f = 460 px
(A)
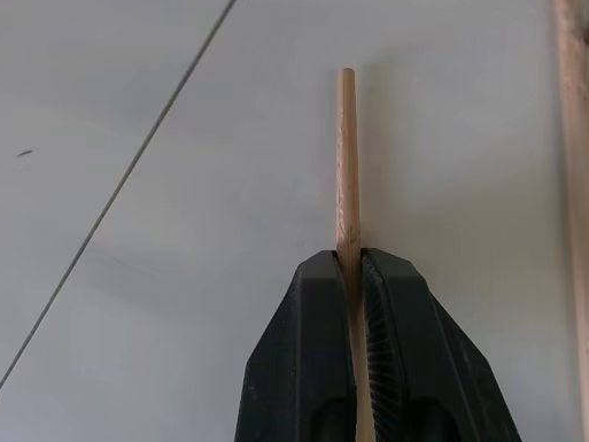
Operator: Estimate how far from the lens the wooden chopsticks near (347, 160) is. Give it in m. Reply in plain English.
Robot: Around 0.108 m.
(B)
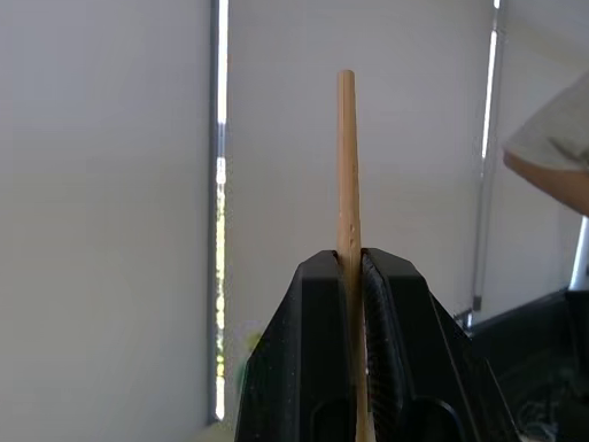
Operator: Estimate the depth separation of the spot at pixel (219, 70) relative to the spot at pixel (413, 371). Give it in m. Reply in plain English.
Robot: I'd say 0.721 m.
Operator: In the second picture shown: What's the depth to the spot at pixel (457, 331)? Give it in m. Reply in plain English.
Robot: Depth: 0.068 m.
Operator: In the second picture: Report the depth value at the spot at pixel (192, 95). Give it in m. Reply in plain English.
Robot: The camera is 0.754 m from the spot at pixel (192, 95).
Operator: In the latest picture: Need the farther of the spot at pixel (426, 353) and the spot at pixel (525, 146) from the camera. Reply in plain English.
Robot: The spot at pixel (525, 146), I'd say.
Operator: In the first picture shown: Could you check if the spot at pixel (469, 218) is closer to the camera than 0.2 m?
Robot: Yes.
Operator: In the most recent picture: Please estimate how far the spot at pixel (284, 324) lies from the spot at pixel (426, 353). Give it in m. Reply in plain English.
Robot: I'd say 0.022 m.
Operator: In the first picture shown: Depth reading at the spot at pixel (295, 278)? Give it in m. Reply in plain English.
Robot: The camera is 0.083 m from the spot at pixel (295, 278).
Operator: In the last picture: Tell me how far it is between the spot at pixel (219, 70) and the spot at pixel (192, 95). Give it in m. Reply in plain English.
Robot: Looks like 0.071 m.
